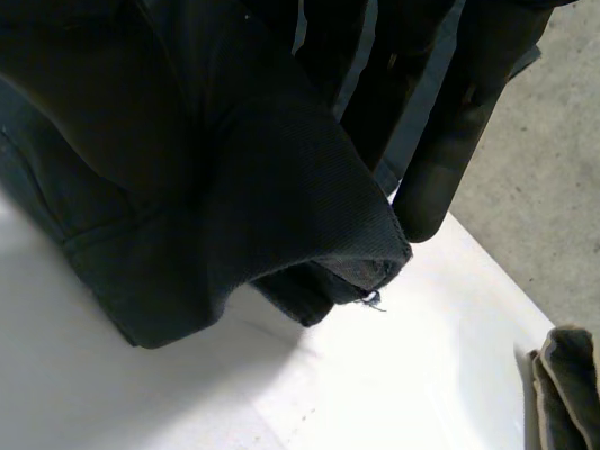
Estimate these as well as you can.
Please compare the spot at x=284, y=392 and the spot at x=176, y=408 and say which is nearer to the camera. The spot at x=176, y=408
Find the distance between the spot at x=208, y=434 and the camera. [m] 0.135 m
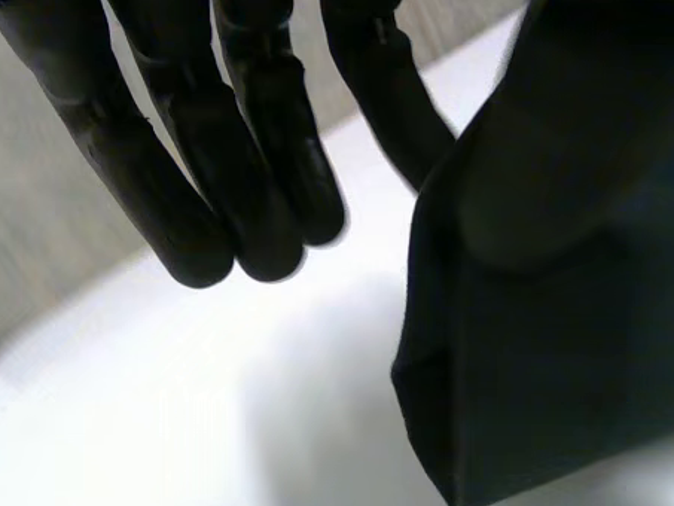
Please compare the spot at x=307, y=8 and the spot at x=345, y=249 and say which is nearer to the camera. The spot at x=345, y=249
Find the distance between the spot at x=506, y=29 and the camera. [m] 0.603 m
